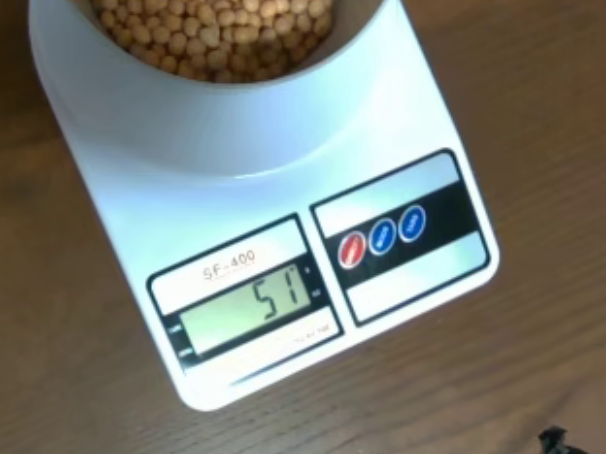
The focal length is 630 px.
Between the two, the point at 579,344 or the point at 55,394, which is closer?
the point at 55,394

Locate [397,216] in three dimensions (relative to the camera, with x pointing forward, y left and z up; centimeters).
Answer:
(27.3, -3.9, 0.4)

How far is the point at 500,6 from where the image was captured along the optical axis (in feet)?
1.033

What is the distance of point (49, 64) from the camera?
0.742 feet

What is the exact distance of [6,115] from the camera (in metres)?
0.258

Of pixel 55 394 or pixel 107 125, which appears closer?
pixel 107 125

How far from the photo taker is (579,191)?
315mm

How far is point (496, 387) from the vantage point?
0.972 feet

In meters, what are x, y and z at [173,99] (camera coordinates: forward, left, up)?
(0.212, 0.044, 0.043)

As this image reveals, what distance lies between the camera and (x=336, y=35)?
0.230 metres

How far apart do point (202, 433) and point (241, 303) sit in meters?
0.061

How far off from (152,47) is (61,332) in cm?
12.3

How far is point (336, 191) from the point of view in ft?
0.871

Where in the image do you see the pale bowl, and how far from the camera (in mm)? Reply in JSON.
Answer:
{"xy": [193, 119], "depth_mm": 217}

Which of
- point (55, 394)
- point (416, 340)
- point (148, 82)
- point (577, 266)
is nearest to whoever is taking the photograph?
point (148, 82)

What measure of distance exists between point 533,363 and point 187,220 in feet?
0.572

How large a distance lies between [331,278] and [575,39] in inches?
6.79

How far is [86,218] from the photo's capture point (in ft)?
0.858

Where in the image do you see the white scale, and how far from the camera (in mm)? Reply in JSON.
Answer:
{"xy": [401, 119], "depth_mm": 274}
